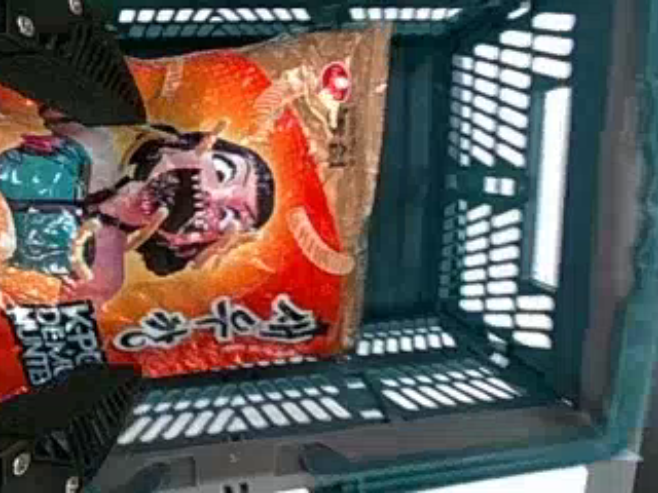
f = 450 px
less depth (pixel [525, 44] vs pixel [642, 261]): pixel [642, 261]
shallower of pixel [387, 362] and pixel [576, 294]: pixel [576, 294]
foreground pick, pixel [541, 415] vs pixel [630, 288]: pixel [630, 288]
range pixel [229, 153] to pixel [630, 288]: 6.8 in
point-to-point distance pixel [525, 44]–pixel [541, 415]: 6.5 in
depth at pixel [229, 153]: 8.4 in
